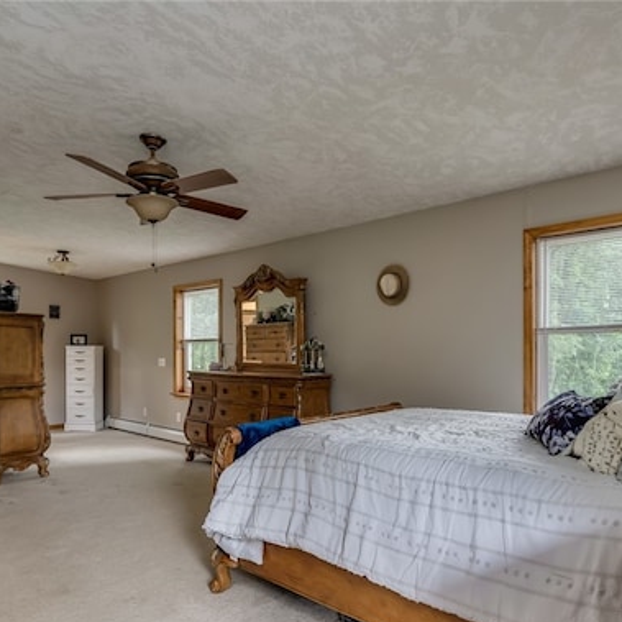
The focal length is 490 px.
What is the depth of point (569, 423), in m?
2.145
